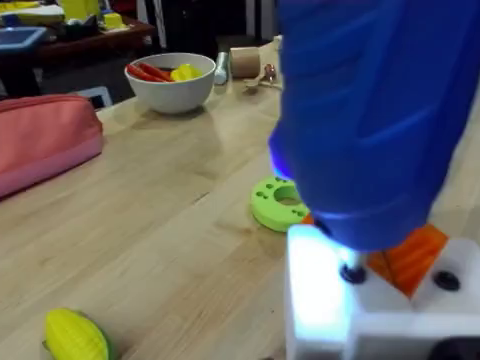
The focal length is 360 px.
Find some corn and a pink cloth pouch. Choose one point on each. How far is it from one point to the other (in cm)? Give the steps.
Corn: at (76, 335), depth ≈ 27.5 cm
Pink cloth pouch: at (14, 150), depth ≈ 45.2 cm
Difference in the image plane ≈ 23.2 cm
Depth difference = 45.2 - 27.5 = 17.7 cm
Straight-line distance = √(difference in the image plane² + depth difference²) = √(23.2² + 17.7²) = 29.2 cm
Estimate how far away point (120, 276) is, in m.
0.358
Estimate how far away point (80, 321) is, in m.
0.286
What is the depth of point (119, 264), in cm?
36.9
